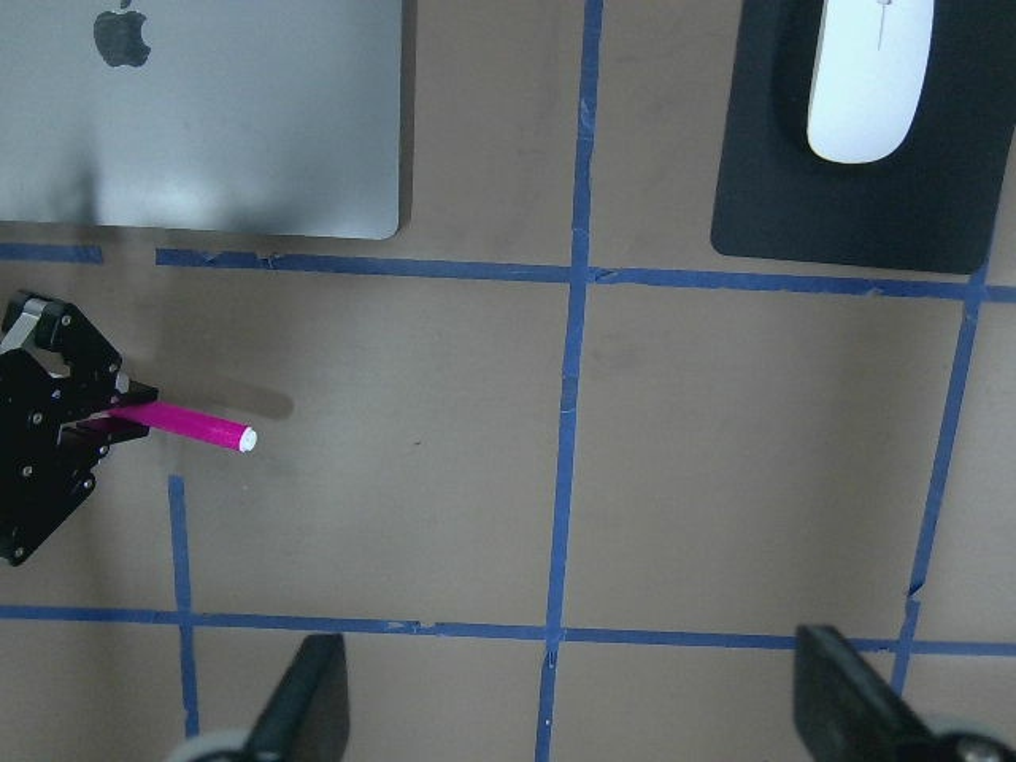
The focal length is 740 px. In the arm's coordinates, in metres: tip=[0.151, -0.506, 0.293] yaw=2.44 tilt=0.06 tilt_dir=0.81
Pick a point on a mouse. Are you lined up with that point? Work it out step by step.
Mouse: pixel (873, 48)
Going straight down, the gripper lands at: (533, 392)
Error right in the picture ≈ 0.182 m
Error up in the picture ≈ 0.188 m
Picture right, in the arm's axes = (cos(yaw), sin(yaw)) = (cos(2.44), sin(2.44)) = (-0.764, 0.645)
Picture up, in the arm's axes = (-sin(yaw), cos(yaw)) = (-0.645, -0.764)
Move = error right × picture right + error up × picture up = 0.182 × (-0.764, 0.645) + 0.188 × (-0.645, -0.764) = (-0.260, -0.026) m
Goal = tip + move = (0.151, -0.506) + (-0.260, -0.026) = (-0.109, -0.532) m
Length of the move = √((-0.260)² + (-0.026)²) = 0.261 m
Lined up (within 0.02 m)? 0.261 ≥ 0.02, so no
